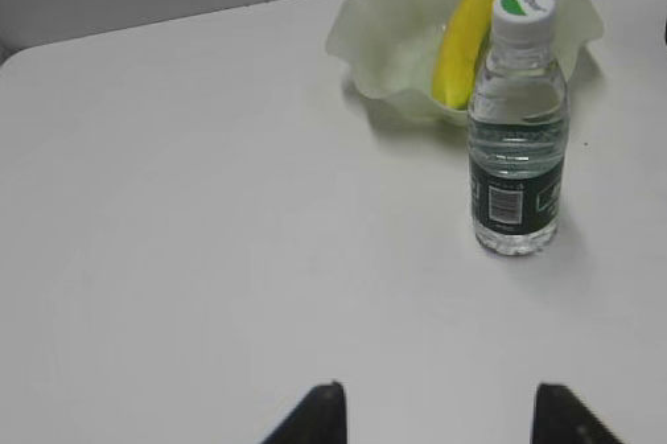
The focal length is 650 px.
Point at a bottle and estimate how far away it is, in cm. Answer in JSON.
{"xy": [518, 102], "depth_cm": 34.5}
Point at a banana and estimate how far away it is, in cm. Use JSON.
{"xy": [468, 25], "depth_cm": 53.4}
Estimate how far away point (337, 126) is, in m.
0.539
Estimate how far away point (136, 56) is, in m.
0.625
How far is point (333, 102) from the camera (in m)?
0.559
